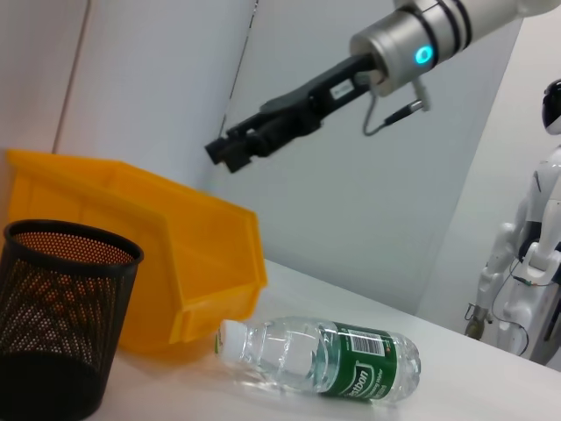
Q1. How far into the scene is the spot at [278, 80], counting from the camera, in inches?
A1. ~34.2 in

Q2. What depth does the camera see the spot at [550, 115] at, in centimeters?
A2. ~192.9 cm

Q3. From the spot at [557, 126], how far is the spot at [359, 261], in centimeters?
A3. ~143.7 cm

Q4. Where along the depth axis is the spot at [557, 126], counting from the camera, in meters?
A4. ~1.925 m

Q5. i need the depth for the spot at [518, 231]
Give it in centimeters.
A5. ~211.9 cm

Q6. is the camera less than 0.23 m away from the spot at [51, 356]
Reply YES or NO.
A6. NO

